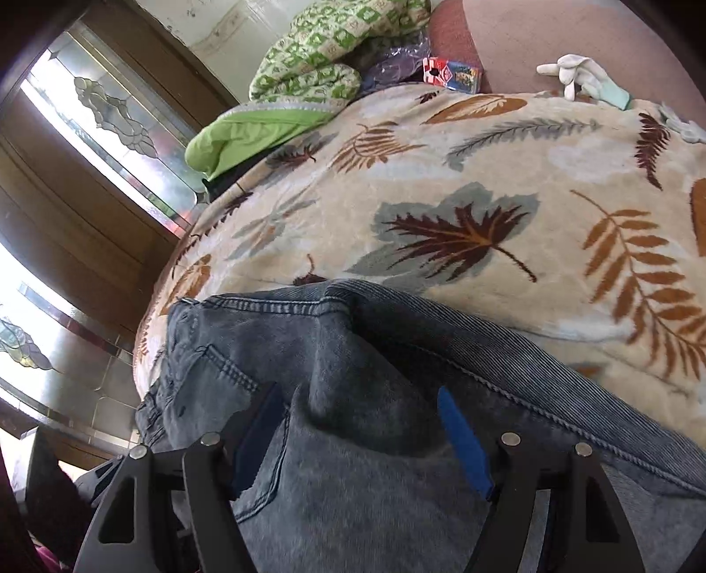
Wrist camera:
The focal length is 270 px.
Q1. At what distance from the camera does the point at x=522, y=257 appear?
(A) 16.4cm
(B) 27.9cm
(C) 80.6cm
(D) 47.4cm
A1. (A)

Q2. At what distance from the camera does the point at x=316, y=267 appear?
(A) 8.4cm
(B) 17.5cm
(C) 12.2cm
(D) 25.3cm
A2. (D)

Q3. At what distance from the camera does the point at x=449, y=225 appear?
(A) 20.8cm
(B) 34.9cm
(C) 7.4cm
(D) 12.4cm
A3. (A)

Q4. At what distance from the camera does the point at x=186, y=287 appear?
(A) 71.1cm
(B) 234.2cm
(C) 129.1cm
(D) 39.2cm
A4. (D)

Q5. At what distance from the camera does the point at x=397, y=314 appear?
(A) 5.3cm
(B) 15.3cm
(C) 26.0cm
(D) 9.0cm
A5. (B)

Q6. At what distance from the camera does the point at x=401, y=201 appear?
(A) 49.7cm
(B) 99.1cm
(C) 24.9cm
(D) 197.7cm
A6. (C)

